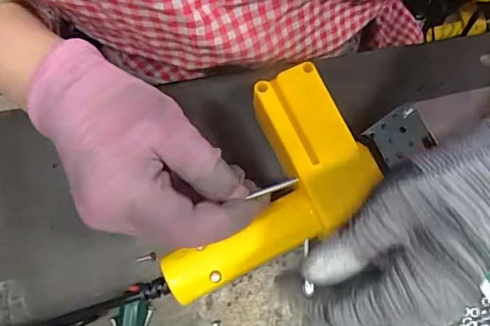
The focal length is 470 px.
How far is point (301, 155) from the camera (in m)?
0.284
